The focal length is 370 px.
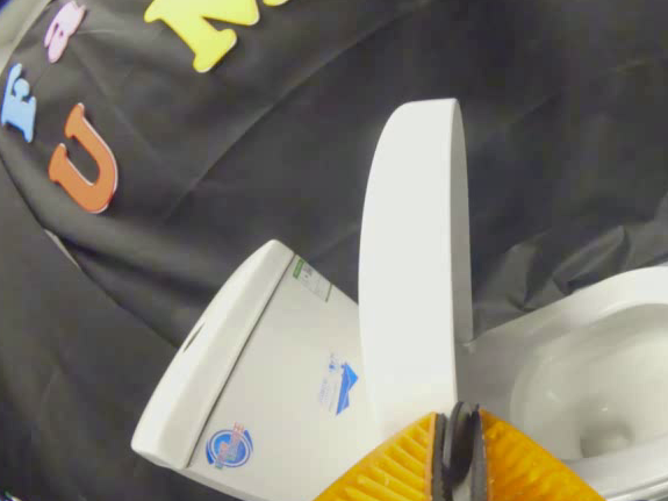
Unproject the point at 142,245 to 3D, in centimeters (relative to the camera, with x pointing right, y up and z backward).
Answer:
(-64.7, 2.6, -110.9)

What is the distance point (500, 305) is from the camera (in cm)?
110.0

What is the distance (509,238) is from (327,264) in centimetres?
54.3

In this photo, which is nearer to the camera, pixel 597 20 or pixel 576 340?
pixel 576 340

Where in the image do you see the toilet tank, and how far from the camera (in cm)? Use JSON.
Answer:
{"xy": [287, 373], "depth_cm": 41.2}

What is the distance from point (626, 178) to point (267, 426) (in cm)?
106.0

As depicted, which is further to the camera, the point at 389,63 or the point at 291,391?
the point at 389,63

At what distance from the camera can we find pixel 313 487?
0.322 metres

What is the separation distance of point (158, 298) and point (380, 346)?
1.267m

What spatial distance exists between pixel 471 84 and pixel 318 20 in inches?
15.54

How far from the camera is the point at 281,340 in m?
0.440

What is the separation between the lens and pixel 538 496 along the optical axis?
2.69 inches

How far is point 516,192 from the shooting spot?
89.7 centimetres

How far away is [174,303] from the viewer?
3.980 feet

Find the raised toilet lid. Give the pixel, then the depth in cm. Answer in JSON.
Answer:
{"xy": [411, 263], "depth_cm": 13.5}

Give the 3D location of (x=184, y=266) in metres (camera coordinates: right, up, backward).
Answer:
(-0.492, -0.051, -1.134)

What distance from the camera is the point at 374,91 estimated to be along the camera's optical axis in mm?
783

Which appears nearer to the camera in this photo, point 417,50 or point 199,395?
point 199,395

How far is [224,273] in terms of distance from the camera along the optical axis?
1.133 metres
